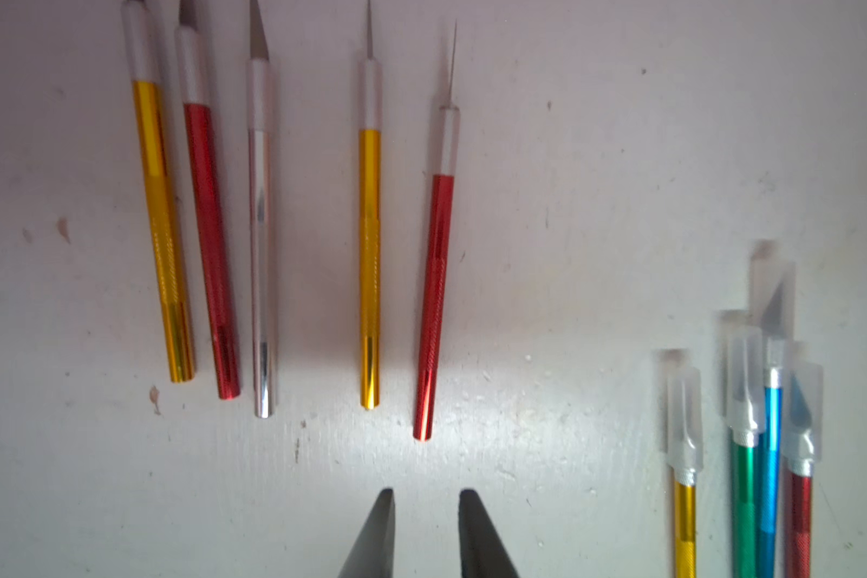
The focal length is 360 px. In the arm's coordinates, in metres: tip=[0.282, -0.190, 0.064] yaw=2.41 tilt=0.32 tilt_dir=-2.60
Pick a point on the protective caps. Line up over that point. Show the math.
Protective caps: at (685, 420)
Where the gripper would land: (413, 423)
Gap right in the image ≈ 0.109 m
Gap up in the image ≈ 0.000 m
Image right, in the arm's axes = (cos(yaw), sin(yaw)) = (cos(2.41), sin(2.41)) = (-0.744, 0.668)
Image up, in the arm's axes = (-sin(yaw), cos(yaw)) = (-0.668, -0.744)
Move = gap right * image right + gap up * image up = 0.109 * (-0.744, 0.668) + 0.000 * (-0.668, -0.744) = (-0.081, 0.073) m
New position = tip + move = (0.282, -0.190) + (-0.081, 0.073) = (0.201, -0.117) m
Distance to move = sqrt((-0.081)^2 + 0.073^2) = 0.109 m
Lined up before the move (within 0.02 m)? 0.109 >= 0.02, so no
